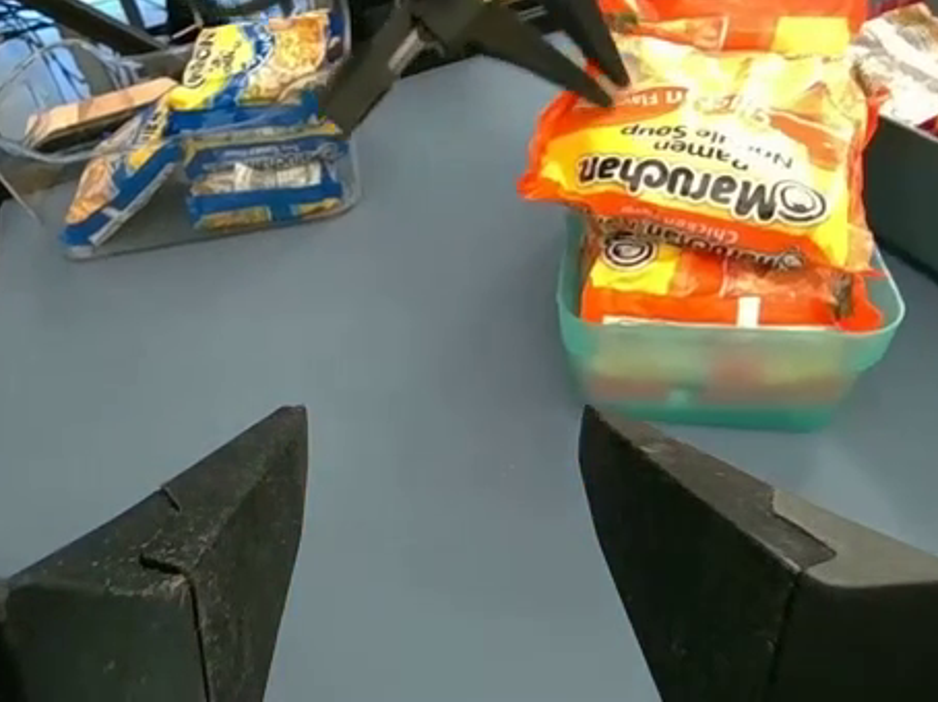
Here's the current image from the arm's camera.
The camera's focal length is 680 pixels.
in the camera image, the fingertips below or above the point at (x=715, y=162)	below
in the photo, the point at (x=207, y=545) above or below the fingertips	below
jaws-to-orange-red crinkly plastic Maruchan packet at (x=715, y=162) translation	5 inches right / 1 inch up / 7 inches forward
